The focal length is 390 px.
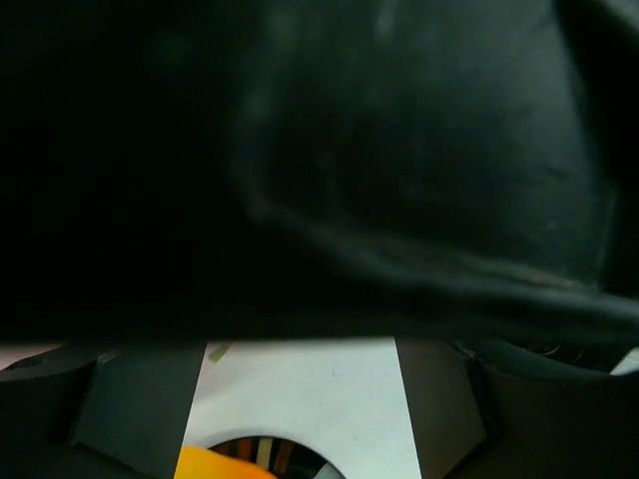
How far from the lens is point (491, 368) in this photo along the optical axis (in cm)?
6.7

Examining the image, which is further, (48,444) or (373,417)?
(373,417)

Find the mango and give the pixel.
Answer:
(221,465)

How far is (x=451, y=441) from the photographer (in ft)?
0.277

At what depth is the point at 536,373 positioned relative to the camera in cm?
6.0

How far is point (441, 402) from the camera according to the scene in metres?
0.091

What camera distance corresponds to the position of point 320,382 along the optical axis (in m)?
0.412

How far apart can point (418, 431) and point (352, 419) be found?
32.0 centimetres

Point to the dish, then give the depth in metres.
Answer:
(290,454), 0.338 metres

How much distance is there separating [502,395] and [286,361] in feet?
1.201

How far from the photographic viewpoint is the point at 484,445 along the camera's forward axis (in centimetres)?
6.9

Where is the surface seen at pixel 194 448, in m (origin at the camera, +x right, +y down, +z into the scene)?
(-0.099, 0.160, 0.296)

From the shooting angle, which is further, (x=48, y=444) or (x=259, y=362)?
(x=259, y=362)

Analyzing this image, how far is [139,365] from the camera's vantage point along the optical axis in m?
0.091

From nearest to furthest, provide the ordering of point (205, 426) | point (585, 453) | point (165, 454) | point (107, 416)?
point (585, 453) → point (107, 416) → point (165, 454) → point (205, 426)

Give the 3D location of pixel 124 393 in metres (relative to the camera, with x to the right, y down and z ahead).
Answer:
(-0.043, 0.033, 0.082)

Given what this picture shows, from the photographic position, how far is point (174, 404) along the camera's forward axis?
11.1cm

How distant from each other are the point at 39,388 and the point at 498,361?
78mm

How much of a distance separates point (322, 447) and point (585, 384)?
1.230 ft
